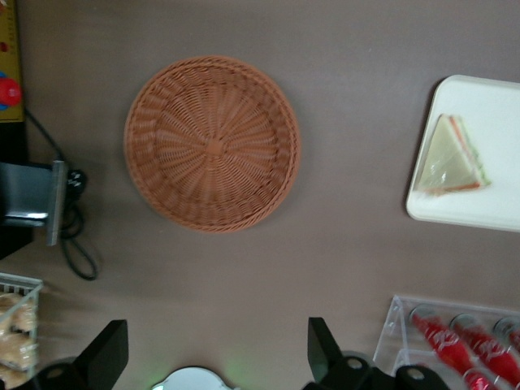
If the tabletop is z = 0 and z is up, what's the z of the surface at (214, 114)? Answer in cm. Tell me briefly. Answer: Its height is 1.7 cm.
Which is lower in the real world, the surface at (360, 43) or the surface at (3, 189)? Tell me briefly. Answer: It's the surface at (360, 43).
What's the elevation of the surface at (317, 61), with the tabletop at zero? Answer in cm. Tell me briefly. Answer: Its height is 0.0 cm.
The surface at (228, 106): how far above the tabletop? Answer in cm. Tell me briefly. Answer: Its height is 1.8 cm.
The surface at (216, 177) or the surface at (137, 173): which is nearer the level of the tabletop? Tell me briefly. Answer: It's the surface at (216, 177).
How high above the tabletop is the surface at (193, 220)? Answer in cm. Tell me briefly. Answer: Its height is 4.8 cm.
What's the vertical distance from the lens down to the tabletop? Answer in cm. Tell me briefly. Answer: The camera is at 58.3 cm.
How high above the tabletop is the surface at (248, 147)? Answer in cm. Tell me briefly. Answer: Its height is 1.5 cm.
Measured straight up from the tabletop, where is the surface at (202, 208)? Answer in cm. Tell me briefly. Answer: Its height is 2.7 cm.
